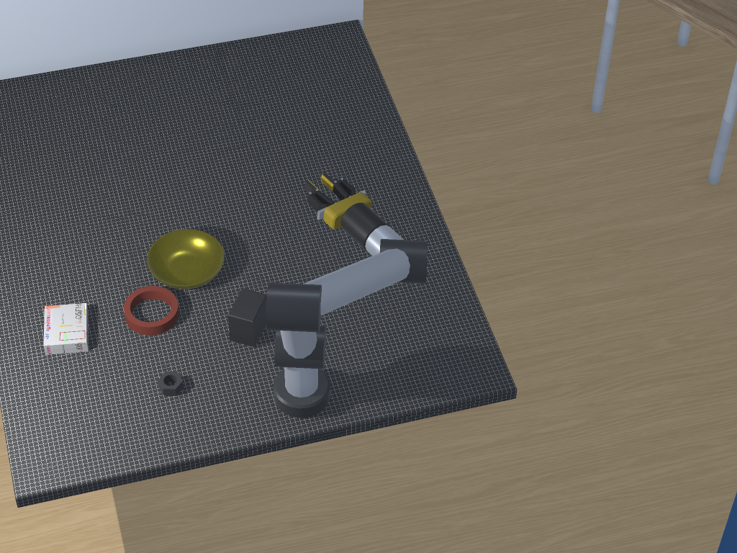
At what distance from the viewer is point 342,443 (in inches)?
140.21

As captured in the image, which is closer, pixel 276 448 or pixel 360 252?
pixel 276 448

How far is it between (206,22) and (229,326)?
0.83 m

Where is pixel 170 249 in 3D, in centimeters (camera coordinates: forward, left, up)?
(308.4, 37.6, 5.1)

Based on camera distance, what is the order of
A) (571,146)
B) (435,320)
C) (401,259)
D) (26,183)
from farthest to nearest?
1. (571,146)
2. (26,183)
3. (435,320)
4. (401,259)

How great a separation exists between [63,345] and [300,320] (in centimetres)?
59.3

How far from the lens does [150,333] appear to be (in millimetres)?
2954

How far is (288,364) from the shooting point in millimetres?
2746

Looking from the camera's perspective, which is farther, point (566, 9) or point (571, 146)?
point (566, 9)

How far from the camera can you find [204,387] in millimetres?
2882

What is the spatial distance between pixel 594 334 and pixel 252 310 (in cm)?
114.5

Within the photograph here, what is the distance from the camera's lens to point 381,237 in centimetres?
283.0

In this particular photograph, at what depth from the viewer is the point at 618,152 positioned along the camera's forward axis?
418.7cm

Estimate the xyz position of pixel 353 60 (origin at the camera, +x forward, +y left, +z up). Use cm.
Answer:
(347.3, 3.2, 46.4)

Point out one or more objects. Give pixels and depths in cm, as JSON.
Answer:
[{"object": "block", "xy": [247, 317], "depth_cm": 289.4}]

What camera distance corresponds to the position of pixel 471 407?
9.487ft

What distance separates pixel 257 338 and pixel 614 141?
1.59m

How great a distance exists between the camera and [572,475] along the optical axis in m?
3.52
